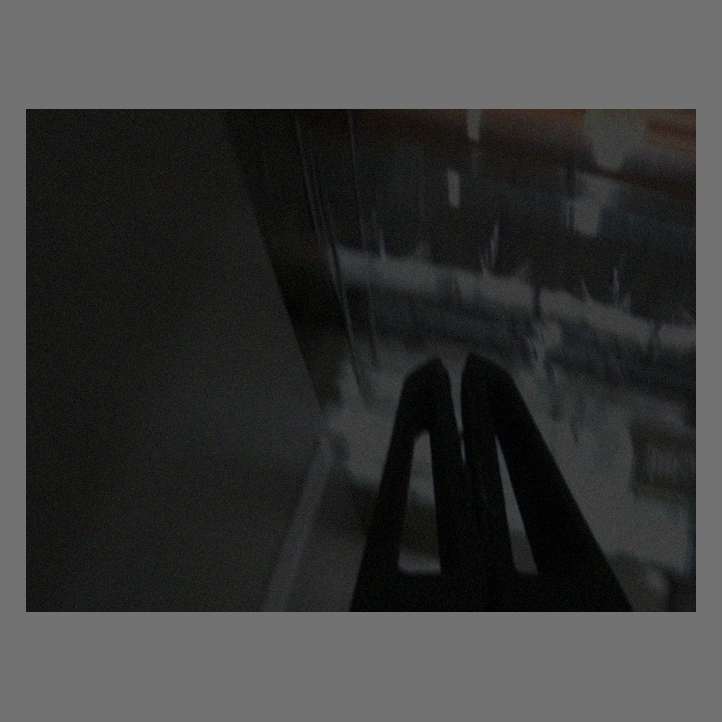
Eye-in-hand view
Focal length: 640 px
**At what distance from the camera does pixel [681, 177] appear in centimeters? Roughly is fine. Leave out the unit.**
33

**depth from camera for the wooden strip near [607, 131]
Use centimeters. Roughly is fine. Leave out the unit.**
33

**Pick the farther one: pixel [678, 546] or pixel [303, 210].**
pixel [678, 546]

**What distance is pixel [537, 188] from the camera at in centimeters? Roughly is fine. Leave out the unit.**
38

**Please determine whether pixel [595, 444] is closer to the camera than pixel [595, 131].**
No

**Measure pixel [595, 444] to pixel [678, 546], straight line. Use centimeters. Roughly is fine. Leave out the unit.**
17

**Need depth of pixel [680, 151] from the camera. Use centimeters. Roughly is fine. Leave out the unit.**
32

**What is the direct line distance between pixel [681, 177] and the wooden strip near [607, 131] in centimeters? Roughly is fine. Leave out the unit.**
5

